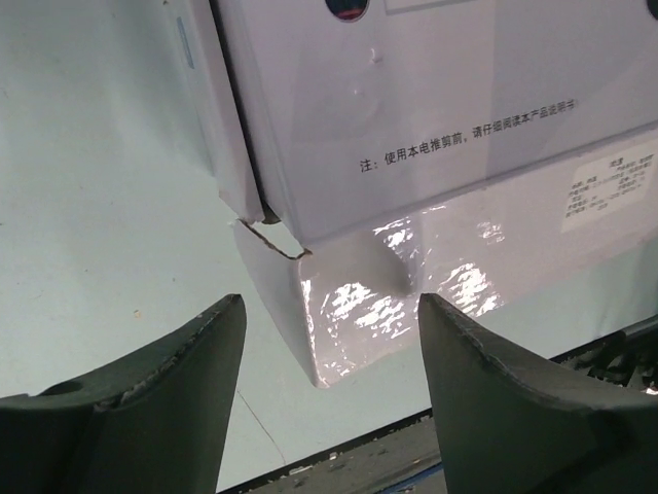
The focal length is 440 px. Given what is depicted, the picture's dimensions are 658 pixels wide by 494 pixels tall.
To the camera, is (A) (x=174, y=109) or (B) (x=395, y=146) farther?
(A) (x=174, y=109)

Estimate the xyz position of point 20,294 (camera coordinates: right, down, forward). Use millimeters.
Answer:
(-131, 20, 188)

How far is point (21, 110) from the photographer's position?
0.543ft

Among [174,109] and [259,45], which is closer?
[259,45]

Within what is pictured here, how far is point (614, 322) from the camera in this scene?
1.344 ft

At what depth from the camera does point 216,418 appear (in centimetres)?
11.3

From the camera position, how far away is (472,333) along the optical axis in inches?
4.00

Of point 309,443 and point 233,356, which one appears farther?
point 309,443

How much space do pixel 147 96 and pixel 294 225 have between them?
0.332 feet

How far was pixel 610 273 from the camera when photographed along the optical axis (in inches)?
14.79

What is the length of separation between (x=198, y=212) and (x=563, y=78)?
0.518ft

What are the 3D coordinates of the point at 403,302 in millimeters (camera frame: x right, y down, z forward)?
(26, 19, 152)

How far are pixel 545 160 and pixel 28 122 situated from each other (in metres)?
0.190

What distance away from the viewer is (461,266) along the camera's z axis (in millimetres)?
155

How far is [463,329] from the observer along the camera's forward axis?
0.103 metres

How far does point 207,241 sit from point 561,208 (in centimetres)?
15.5

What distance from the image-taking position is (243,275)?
228mm

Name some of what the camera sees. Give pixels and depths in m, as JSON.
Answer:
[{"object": "glossy box", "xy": [472, 125], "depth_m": 0.137}]
